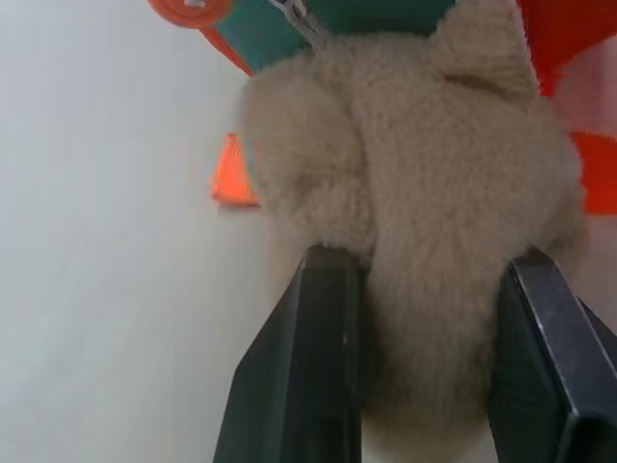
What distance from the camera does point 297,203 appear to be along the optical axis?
0.09 m

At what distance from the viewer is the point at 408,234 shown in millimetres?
76

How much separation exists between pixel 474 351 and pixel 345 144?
0.04 metres

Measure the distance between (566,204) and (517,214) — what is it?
15mm

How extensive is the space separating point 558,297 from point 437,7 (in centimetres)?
5.0

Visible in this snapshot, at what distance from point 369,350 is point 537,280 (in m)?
0.03

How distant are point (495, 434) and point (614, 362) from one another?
0.02 metres

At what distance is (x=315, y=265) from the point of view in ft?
0.25

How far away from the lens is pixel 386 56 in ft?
0.29

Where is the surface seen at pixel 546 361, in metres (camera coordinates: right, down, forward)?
(0.028, 0.015, 0.062)

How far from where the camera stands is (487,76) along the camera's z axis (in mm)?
83

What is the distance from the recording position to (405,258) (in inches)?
2.97

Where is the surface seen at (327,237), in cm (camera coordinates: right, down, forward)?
(0.3, 0.1, 8.4)

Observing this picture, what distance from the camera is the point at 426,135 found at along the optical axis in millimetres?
80

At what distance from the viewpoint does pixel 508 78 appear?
82 millimetres

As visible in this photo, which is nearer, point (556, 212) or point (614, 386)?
point (614, 386)

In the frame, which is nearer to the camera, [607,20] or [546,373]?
[546,373]

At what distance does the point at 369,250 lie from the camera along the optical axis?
80 millimetres

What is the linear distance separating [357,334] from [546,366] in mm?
22

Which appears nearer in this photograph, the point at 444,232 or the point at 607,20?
the point at 444,232

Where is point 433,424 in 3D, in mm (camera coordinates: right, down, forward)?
(17, 27, 76)
